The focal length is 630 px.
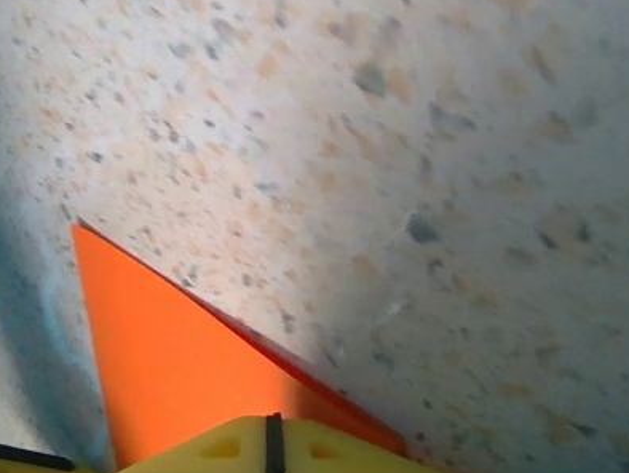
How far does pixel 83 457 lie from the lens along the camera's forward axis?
7.97 inches

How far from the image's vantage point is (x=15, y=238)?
0.180m

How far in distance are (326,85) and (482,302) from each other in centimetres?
3.0

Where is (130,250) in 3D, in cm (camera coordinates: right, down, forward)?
(-3.8, 0.3, 12.5)

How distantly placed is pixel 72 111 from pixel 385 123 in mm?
81

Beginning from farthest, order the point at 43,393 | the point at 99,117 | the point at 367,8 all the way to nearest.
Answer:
the point at 43,393, the point at 99,117, the point at 367,8

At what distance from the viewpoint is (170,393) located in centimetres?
13.4

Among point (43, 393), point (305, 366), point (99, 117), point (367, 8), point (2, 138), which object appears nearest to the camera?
point (367, 8)

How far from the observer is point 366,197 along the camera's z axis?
0.074 metres

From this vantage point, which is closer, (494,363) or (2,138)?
(494,363)

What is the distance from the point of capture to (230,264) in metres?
0.100

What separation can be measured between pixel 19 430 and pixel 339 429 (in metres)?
0.224

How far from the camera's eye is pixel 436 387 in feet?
0.252

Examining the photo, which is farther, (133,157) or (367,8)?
(133,157)

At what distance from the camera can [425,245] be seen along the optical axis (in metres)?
0.071

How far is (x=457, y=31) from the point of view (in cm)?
5.9

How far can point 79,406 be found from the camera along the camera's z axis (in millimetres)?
187

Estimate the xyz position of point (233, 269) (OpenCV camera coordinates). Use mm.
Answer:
(-13, 5, 100)

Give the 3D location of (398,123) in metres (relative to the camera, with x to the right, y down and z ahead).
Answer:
(0.009, -0.012, 0.068)

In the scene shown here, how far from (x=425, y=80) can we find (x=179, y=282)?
67mm

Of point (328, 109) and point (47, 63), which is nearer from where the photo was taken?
point (328, 109)
